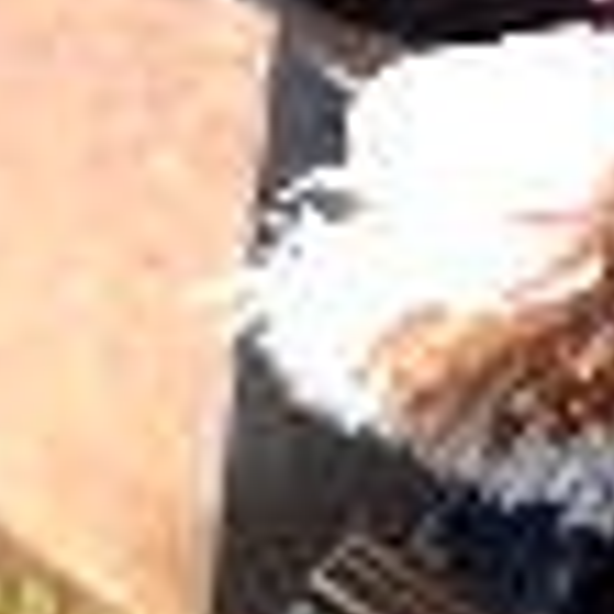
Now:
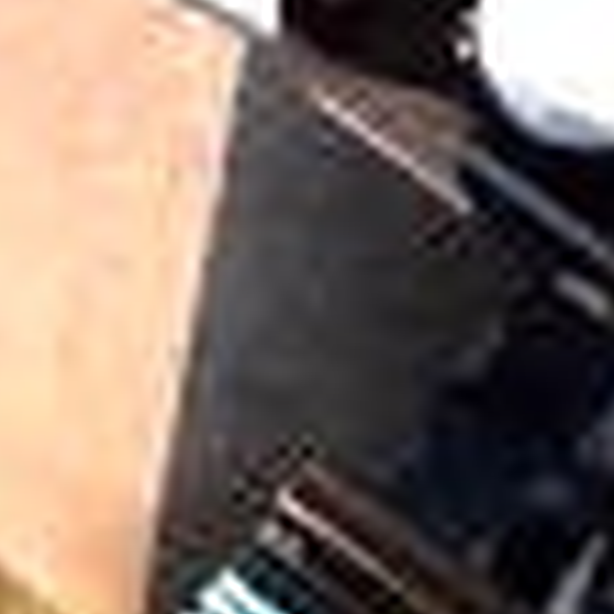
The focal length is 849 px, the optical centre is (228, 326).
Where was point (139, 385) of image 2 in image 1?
[190, 385]
